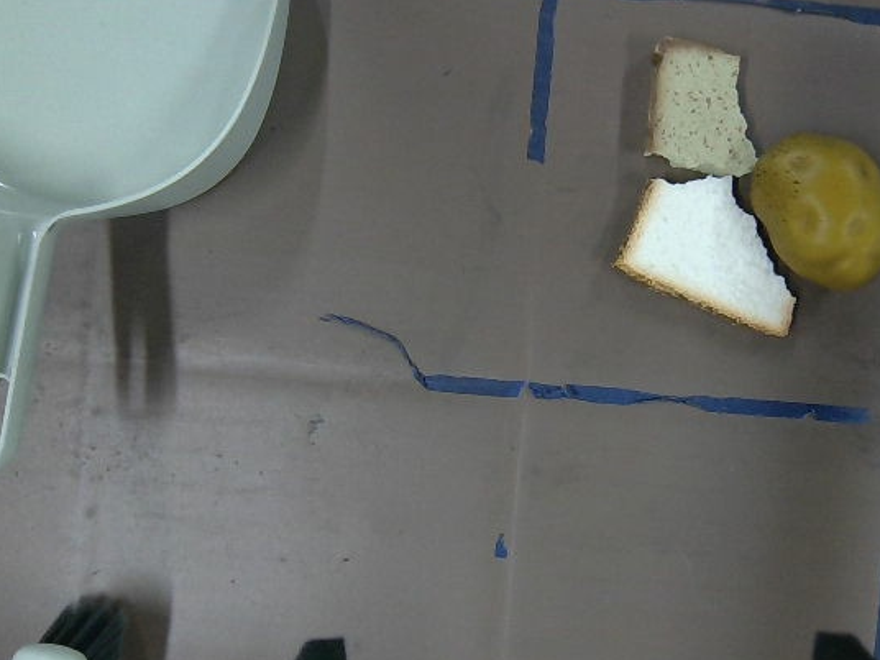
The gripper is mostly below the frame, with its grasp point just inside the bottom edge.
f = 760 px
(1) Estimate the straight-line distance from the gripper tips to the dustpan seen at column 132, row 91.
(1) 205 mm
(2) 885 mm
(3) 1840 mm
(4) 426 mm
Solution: 4
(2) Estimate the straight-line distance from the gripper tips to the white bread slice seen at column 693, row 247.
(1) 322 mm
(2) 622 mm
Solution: 1
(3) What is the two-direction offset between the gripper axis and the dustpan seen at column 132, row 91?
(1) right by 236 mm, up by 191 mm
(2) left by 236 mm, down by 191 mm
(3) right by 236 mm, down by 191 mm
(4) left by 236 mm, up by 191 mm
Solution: 4
